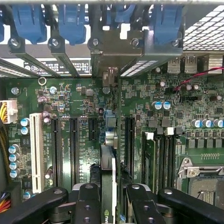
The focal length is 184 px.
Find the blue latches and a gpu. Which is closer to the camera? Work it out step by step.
Blue latches: pixel (71, 23), depth ≈ 7.8 cm
Gpu: pixel (109, 161), depth ≈ 13.7 cm
Comparison: 7.8 < 13.7
Closer to the camera: blue latches
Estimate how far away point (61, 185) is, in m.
0.209
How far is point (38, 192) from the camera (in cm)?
20.0
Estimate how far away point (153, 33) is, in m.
0.088
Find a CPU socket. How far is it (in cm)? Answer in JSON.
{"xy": [211, 184], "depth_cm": 21.3}
